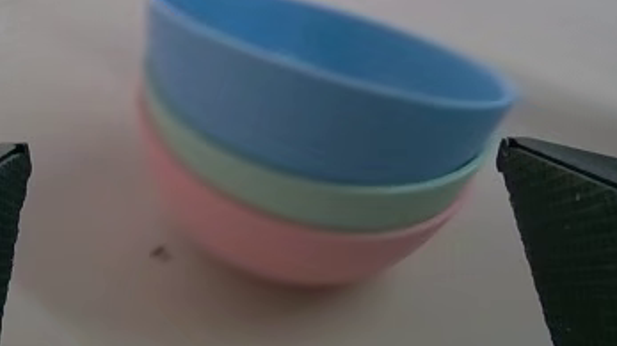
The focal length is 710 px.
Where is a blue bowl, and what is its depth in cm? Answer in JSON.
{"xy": [322, 93], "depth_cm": 20.0}
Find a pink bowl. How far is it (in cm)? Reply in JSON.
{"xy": [280, 251], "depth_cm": 22.9}
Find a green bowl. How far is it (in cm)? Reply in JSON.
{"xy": [310, 203], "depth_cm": 21.5}
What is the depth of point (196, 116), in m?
0.23
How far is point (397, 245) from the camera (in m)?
0.23
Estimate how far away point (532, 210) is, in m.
0.09
